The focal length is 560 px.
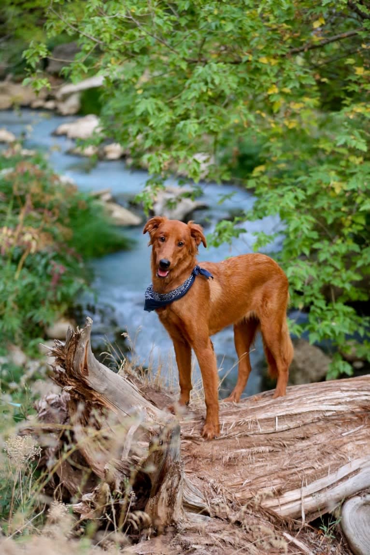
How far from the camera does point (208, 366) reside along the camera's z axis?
3.98 m

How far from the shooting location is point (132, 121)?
6.23 meters

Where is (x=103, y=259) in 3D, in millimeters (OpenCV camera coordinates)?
(-1571, -343, 10820)

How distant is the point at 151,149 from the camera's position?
10.6 m

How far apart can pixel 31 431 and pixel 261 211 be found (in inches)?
130

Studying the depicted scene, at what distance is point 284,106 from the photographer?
6.68 m

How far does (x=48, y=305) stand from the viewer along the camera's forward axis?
331 inches

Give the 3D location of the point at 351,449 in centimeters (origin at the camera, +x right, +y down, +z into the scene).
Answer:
(117, 121, 395)

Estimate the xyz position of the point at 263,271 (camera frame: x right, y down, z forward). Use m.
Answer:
(0.64, -0.05, 4.56)

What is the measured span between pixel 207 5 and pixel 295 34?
1.11m

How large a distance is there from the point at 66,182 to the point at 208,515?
299 inches

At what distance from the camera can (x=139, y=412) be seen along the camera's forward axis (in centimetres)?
370

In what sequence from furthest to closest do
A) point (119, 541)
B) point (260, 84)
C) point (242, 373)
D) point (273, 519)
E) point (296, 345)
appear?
point (296, 345) → point (260, 84) → point (242, 373) → point (273, 519) → point (119, 541)

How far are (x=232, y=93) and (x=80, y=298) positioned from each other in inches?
192

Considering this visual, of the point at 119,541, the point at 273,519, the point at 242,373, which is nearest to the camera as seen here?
the point at 119,541

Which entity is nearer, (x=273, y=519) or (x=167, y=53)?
(x=273, y=519)

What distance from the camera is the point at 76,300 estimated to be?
31.7 ft

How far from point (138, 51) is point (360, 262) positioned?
3.15 metres

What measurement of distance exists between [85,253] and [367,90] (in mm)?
5925

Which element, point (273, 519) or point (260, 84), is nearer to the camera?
point (273, 519)

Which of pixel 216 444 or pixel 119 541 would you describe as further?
pixel 216 444

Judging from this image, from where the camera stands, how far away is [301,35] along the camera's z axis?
21.2 ft

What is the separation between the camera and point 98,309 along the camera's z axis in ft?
31.8
